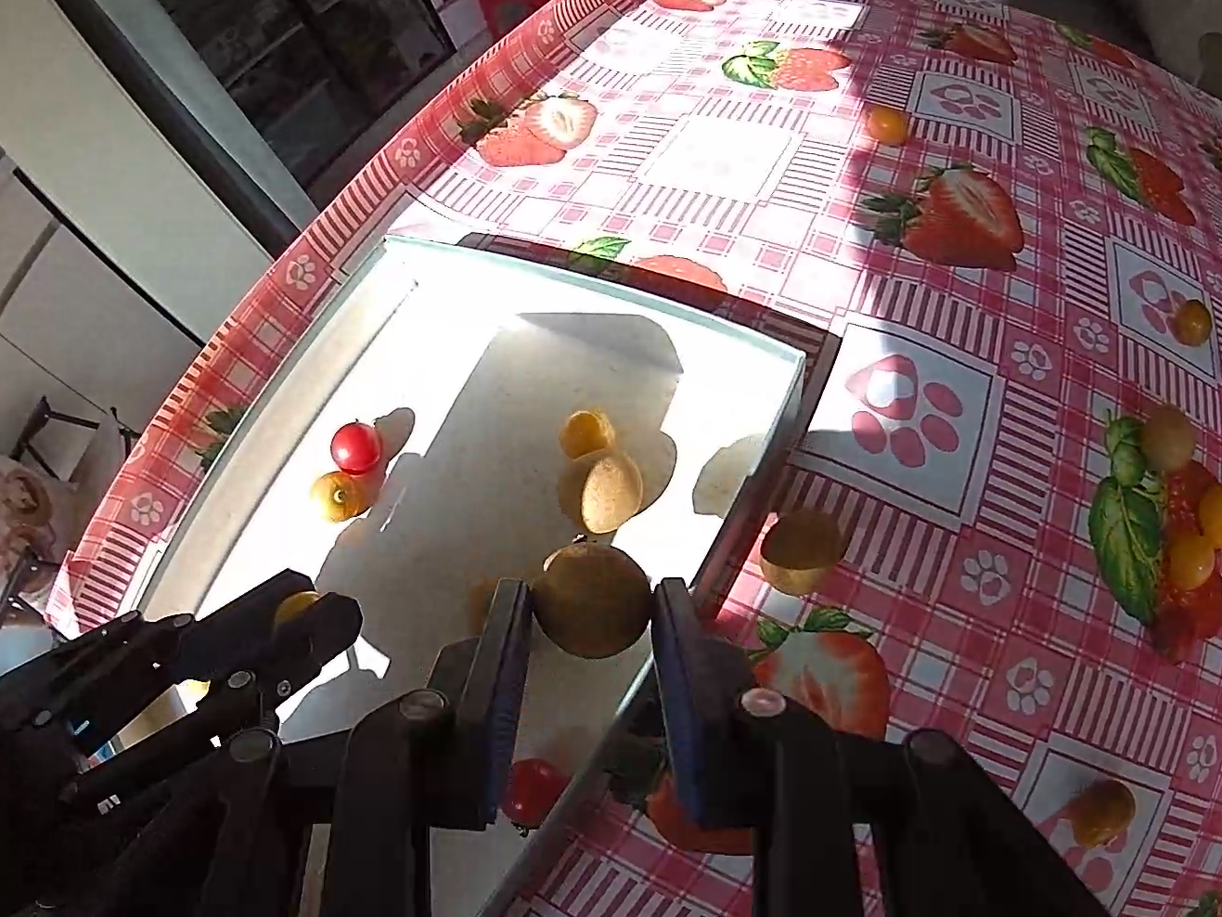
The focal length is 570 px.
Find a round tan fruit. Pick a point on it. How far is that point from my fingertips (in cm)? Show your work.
Where the fingertips would meet: pixel (592, 611), depth ≈ 12.9 cm
Round tan fruit: pixel (594, 600), depth ≈ 10.9 cm
Ahead = object depth − fingertip depth = 10.9 − 12.9 = -2.0 cm
Right of the fingertips ≈ 0.0 cm
Down from the fingertips ≈ -0.8 cm
Distance = √(ahead² + right² + down²) = √((-2.0)² + 0.0² + (-0.8)²) = 2.2 cm
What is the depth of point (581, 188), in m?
0.285
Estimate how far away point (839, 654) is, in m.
0.156
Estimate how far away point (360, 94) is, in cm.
150.4
